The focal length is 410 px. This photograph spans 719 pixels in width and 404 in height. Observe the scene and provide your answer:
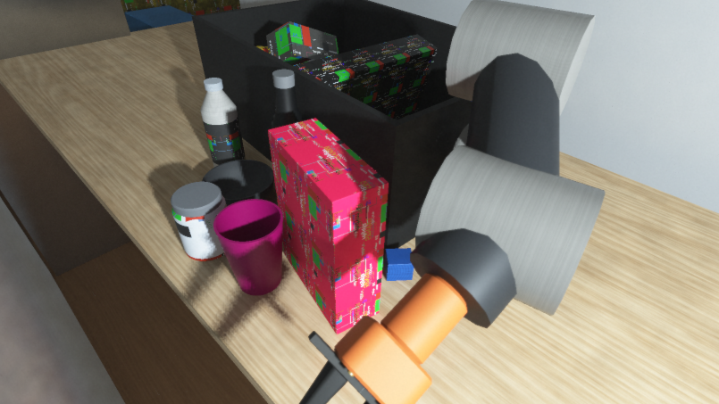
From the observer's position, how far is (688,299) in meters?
0.562

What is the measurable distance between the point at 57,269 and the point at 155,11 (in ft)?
4.958

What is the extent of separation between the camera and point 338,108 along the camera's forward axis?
56.2 cm

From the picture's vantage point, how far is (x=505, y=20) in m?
0.360

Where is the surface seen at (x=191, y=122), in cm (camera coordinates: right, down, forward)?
(-38.3, -18.2, 94.0)

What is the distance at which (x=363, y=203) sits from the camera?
404 millimetres

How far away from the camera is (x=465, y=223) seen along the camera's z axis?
28.3 centimetres

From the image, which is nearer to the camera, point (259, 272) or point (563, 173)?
point (259, 272)

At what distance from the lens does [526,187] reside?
0.276m

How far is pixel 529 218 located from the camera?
0.265 metres

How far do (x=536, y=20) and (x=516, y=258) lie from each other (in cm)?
22.0

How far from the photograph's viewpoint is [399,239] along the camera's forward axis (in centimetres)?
62.3

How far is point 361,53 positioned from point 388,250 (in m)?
0.384

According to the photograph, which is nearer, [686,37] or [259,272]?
[259,272]

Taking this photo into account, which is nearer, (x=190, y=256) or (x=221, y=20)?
(x=190, y=256)

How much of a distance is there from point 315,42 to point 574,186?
0.658 m

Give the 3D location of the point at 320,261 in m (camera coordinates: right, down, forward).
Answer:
(-0.045, 0.069, 0.473)
